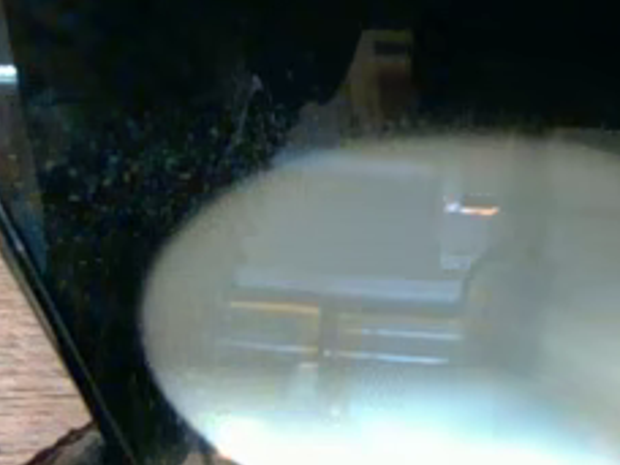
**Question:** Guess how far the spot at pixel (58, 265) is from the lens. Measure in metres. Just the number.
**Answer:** 0.076

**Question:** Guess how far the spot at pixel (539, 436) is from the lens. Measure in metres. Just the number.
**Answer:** 0.080

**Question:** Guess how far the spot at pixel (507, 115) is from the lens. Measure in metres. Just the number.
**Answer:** 0.059

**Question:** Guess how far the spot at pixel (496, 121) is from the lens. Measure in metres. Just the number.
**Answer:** 0.060

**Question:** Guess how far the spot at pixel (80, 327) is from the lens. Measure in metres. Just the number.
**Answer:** 0.081

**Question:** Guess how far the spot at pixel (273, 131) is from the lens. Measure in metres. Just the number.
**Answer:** 0.064

